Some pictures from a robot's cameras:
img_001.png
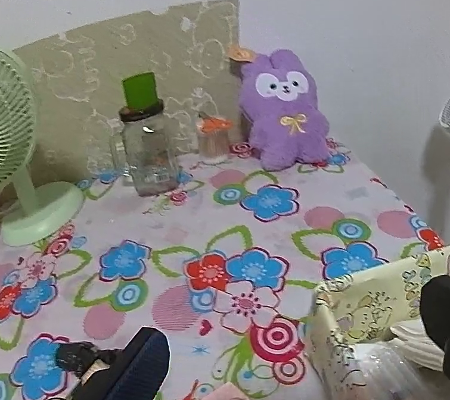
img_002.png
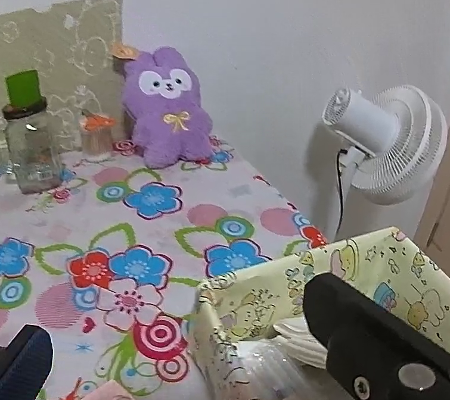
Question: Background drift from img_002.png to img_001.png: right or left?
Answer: right

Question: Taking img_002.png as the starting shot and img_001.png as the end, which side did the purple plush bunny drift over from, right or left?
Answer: left

